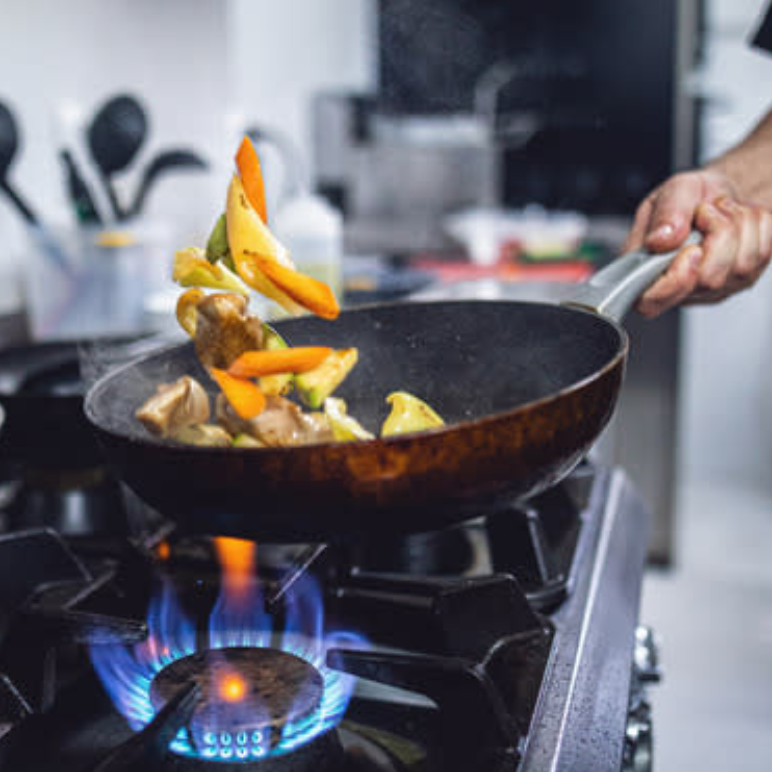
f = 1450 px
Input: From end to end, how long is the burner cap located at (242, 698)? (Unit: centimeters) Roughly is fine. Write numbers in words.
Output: Nine centimetres.
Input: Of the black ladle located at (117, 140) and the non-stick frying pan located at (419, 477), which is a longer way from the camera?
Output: The black ladle.
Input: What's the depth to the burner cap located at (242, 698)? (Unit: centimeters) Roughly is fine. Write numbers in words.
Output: Seventy-four centimetres.
